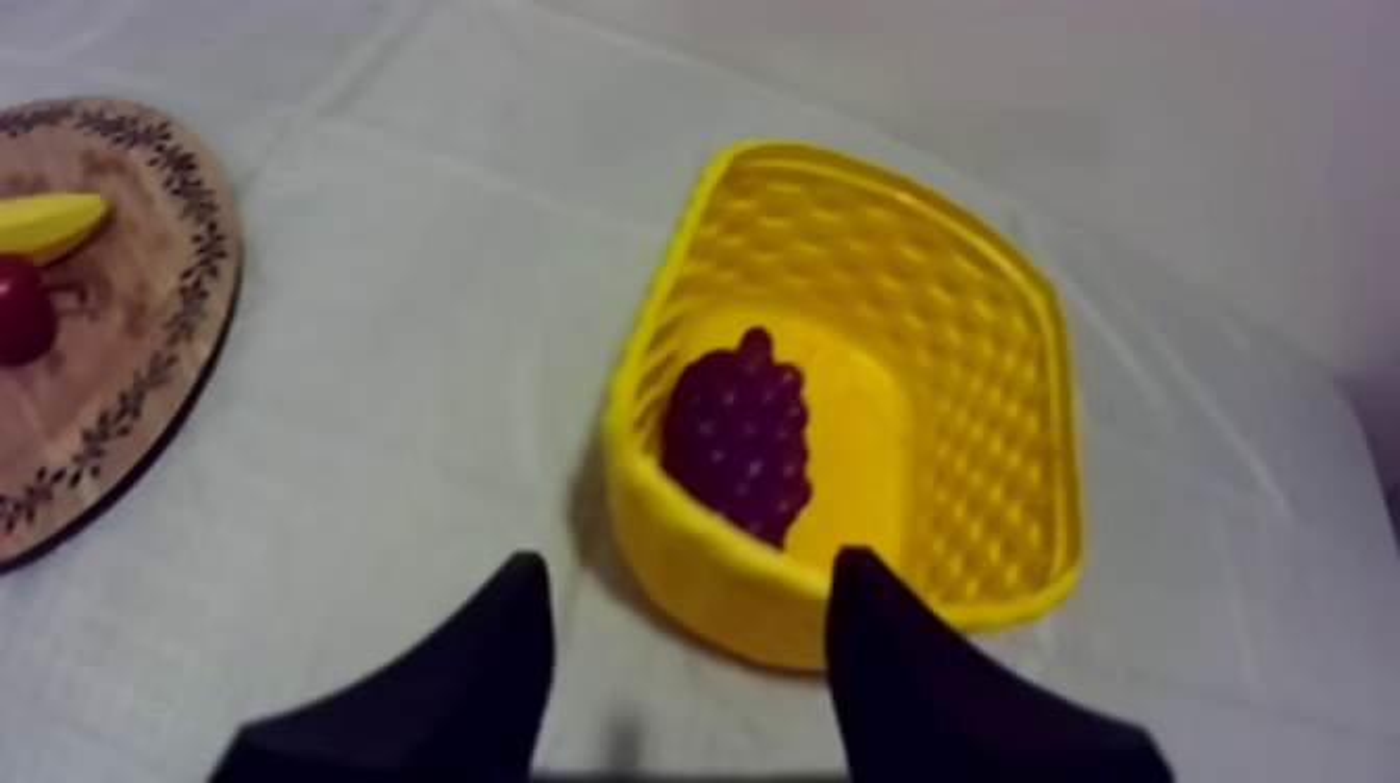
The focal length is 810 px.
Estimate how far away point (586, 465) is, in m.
0.344
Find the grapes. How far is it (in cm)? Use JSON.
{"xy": [740, 434], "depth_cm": 31.3}
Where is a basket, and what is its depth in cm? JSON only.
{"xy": [982, 417], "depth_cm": 37.0}
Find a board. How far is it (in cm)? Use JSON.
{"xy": [128, 355], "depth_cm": 28.9}
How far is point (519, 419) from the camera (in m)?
0.346
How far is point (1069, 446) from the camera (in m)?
0.303
